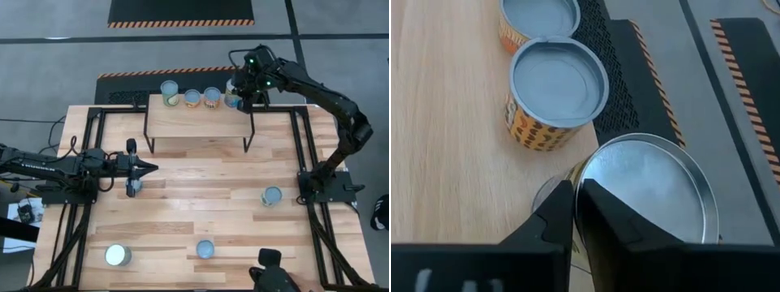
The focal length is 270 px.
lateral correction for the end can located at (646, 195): 3 cm to the right
